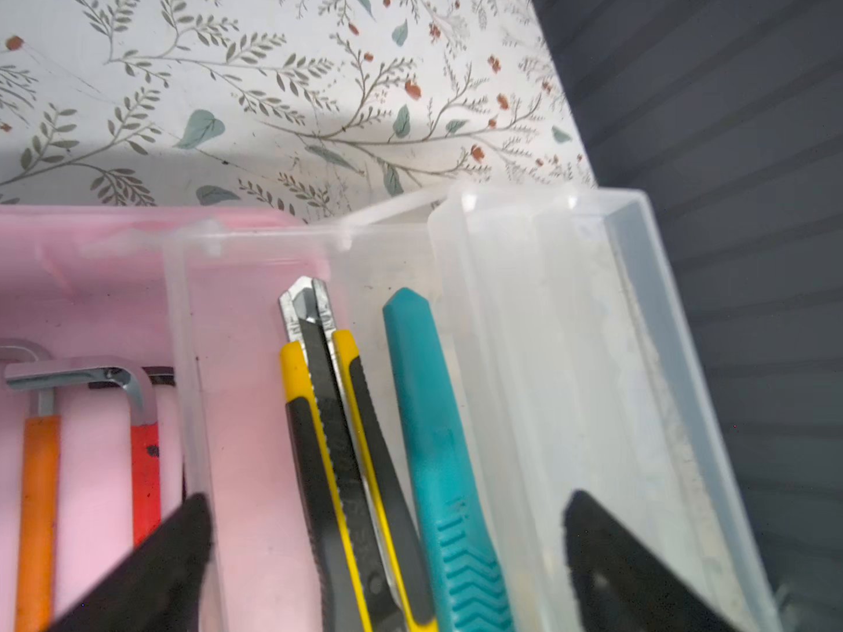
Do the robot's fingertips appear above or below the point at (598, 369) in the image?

below

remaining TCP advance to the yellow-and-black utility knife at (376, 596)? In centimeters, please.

about 1.1 cm

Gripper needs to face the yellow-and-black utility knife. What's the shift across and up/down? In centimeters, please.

left 0.3 cm; down 5.4 cm

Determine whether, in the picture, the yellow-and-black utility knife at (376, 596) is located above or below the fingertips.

below

